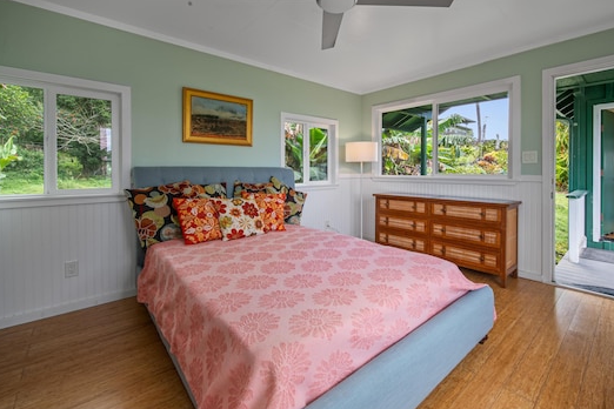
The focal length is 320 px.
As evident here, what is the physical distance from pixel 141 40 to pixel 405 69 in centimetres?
296

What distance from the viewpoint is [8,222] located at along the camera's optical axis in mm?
2496

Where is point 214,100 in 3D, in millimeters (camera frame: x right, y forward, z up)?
(-968, 3478, 1095)

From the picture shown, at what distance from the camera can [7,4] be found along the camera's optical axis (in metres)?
2.50

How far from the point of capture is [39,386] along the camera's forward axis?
1.77 meters

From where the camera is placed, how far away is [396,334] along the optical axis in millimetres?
1415

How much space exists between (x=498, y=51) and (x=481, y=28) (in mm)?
683

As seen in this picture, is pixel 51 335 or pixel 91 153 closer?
pixel 51 335

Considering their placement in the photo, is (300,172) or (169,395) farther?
(300,172)

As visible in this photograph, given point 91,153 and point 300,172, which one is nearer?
point 91,153

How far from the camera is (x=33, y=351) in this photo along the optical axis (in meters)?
2.11

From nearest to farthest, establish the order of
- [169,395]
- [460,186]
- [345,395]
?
[345,395] < [169,395] < [460,186]

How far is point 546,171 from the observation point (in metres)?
3.14

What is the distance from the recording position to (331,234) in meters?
2.82

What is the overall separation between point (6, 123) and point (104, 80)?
0.77 meters

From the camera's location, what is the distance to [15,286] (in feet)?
8.25

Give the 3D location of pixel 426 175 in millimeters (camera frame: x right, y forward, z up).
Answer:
(1668, 4342, 392)

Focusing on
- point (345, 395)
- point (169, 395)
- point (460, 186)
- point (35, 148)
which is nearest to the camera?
point (345, 395)

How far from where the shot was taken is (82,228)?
2.79 m

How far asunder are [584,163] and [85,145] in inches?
252

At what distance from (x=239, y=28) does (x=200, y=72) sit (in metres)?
0.66

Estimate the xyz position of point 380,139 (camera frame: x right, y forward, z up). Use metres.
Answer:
(1.17, 4.99, 1.02)

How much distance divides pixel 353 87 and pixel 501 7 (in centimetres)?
250
